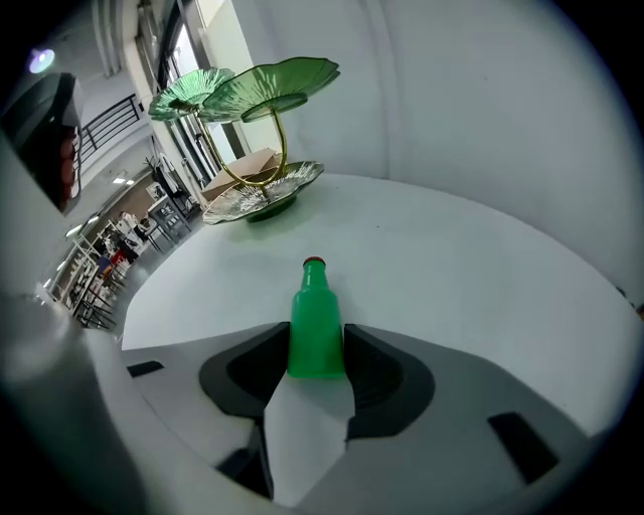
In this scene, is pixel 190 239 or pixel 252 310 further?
pixel 190 239

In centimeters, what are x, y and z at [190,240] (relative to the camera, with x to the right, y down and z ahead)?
(-31.1, -3.1, 30.6)

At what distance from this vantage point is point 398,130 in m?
0.247

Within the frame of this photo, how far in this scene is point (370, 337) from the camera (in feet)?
0.239

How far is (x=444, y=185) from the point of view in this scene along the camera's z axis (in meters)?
0.264

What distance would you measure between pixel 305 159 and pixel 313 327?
51.2cm

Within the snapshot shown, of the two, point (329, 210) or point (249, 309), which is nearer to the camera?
point (249, 309)

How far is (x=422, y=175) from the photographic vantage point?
284 mm

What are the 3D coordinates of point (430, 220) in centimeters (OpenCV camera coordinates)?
(15.1, -4.5, 17.5)

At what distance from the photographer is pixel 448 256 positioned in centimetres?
13.7

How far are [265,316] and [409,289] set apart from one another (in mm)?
145

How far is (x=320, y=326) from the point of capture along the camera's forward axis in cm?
9.1

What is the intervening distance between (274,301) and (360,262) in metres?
0.103

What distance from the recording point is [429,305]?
11.4 cm

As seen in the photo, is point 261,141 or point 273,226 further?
point 261,141

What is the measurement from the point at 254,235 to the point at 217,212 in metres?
0.110

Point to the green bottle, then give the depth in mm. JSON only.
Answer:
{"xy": [317, 323], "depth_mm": 92}

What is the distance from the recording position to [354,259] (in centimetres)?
16.7
